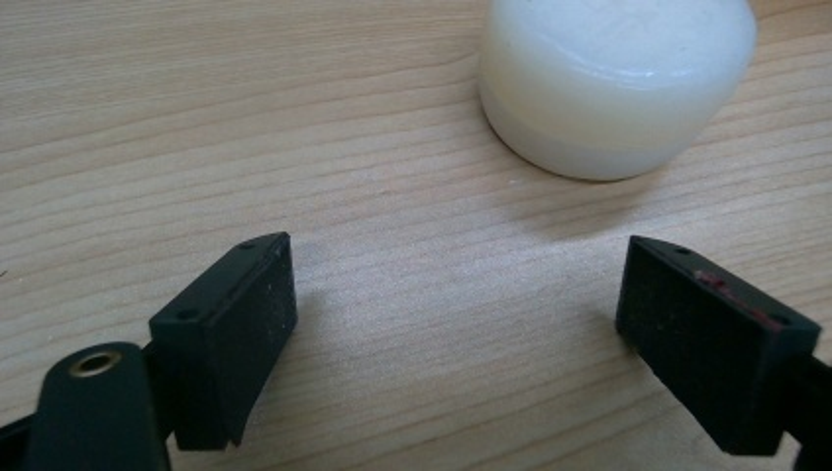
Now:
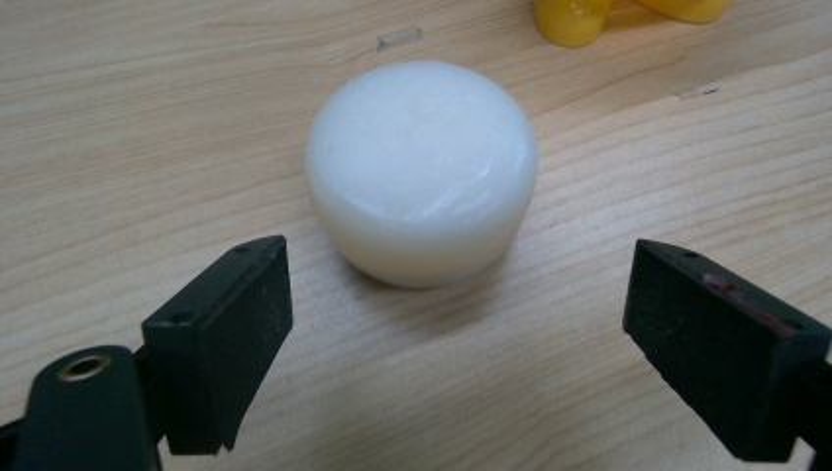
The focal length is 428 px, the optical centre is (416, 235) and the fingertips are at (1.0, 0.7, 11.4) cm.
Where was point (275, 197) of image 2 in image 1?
[420, 82]
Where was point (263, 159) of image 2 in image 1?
[406, 48]
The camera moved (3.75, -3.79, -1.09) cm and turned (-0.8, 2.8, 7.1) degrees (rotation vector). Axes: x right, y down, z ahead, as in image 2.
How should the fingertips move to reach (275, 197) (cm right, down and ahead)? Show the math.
In image 1: (420, 82)
Lens distortion: small
With the camera's turn undone = (420, 82) rotated by (0.8, -2.8, -7.1) degrees = (380, 77)
Parallax in y = 77 - 197 = -120 px
Pixels from centre = 77 - 235 = -158 px
Depth = (focal length · move down - pixels from centre · move ahead) / parallax = (428 · (-3.79) - (-158) · (-1.09)) / (-120) = (-1622.12 - 172.22) / (-120) = -1794.34 / (-120) = 15.0 cm
Right of the camera = (x - centre x) · depth / focal length = (275 - 416) · 15.0 / 428 = -4.9 cm
Down from the camera = (y - centre y) · depth / focal length = (197 - 235) · 15.0 / 428 = -1.3 cm
Offset = (right, down, depth) - fingertips = (-4.9, -1.3, 15.0) - (1.0, 0.7, 11.4) = (-5.9, -2.0, 3.6) cm
If I closed now, would that point be between the fingertips? no
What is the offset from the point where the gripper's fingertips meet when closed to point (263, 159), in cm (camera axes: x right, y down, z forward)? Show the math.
In image 1: (406, 48)
Lens distortion: small
With the camera's turn undone = (406, 48) rotated by (0.8, -2.8, -7.1) degrees = (361, 44)
Parallax in y = 44 - 159 = -115 px
Pixels from centre = 44 - 235 = -191 px
Depth = (focal length · move down - pixels from centre · move ahead) / parallax = (428 · (-3.79) - (-191) · (-1.09)) / (-115) = (-1622.12 - 208.19) / (-115) = -1830.31 / (-115) = 15.9 cm
Right of the camera = (x - centre x) · depth / focal length = (263 - 416) · 15.9 / 428 = -5.7 cm
Down from the camera = (y - centre y) · depth / focal length = (159 - 235) · 15.9 / 428 = -2.8 cm
Offset = (right, down, depth) - fingertips = (-5.7, -2.8, 15.9) - (1.0, 0.7, 11.4) = (-6.7, -3.5, 4.5) cm
If I closed now, would that point be between the fingertips? no
